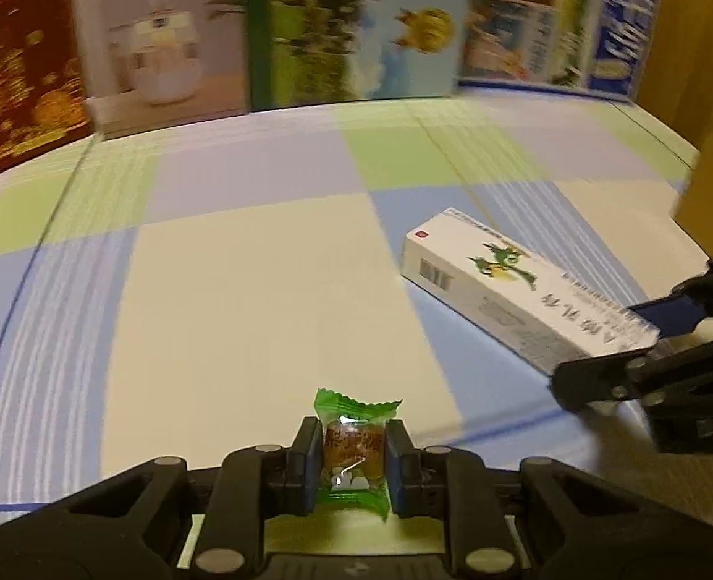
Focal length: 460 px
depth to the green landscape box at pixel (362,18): 348 mm
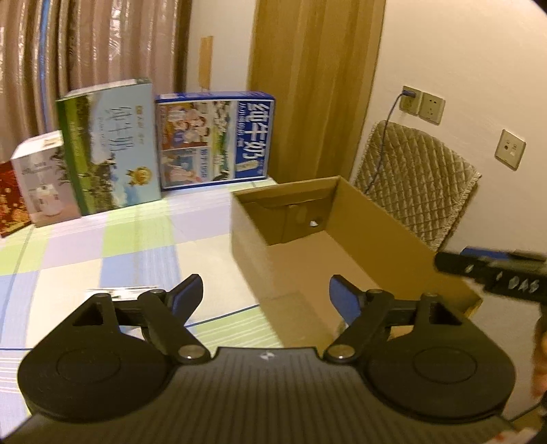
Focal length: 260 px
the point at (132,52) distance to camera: 992 mm
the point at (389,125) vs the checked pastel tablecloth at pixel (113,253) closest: the checked pastel tablecloth at pixel (113,253)
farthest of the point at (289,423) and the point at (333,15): the point at (333,15)
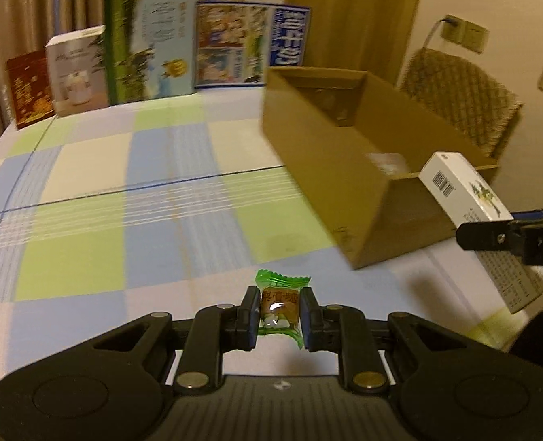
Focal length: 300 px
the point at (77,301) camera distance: 263 mm
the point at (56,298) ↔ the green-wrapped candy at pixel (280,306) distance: 273 mm
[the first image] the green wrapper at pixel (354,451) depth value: 142 mm
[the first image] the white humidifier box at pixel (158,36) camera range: 303 mm
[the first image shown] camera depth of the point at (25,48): 265 mm
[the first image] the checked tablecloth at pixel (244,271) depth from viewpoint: 236 mm
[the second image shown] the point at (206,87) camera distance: 901 mm
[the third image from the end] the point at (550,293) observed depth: 196 mm
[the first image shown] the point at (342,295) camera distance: 227 mm
